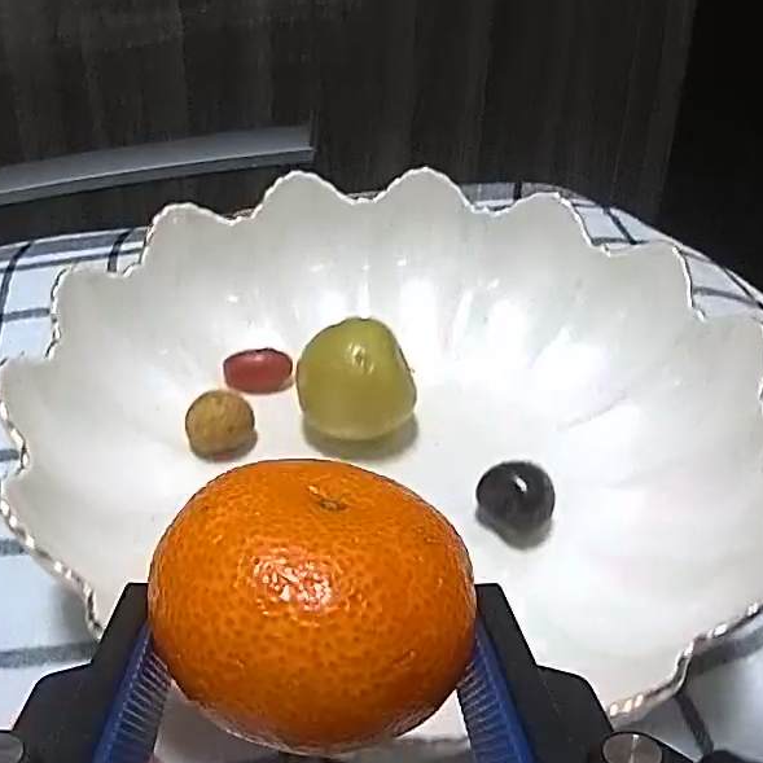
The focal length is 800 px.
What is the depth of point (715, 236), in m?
0.757
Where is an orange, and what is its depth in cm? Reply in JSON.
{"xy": [308, 597], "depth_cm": 9.2}
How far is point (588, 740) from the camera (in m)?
0.081
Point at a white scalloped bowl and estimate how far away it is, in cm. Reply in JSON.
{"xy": [561, 353], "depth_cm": 34.6}
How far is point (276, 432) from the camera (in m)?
0.328
